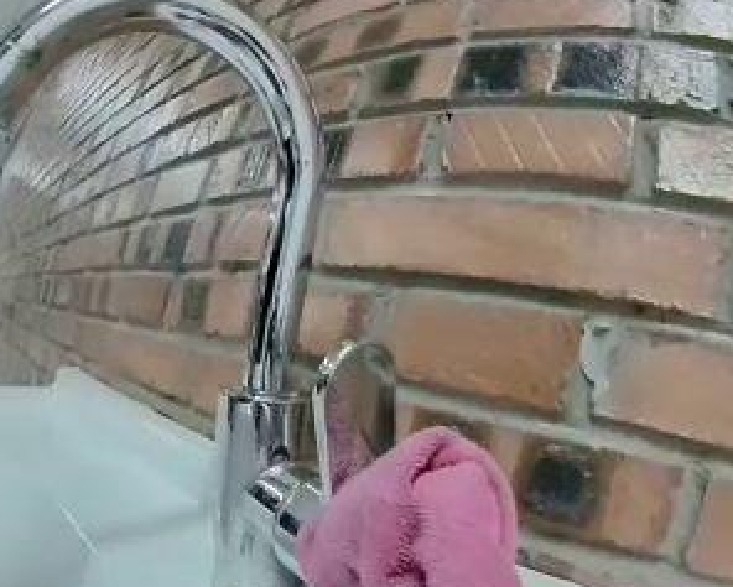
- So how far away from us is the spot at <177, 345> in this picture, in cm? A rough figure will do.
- 36 cm
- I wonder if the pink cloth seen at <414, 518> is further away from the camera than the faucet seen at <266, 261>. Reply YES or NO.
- NO
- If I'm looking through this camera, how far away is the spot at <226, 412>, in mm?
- 168 mm
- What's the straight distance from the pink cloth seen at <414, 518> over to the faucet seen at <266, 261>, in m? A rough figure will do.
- 0.13 m
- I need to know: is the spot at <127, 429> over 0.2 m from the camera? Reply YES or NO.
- YES
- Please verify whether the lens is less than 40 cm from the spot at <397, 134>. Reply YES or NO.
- YES
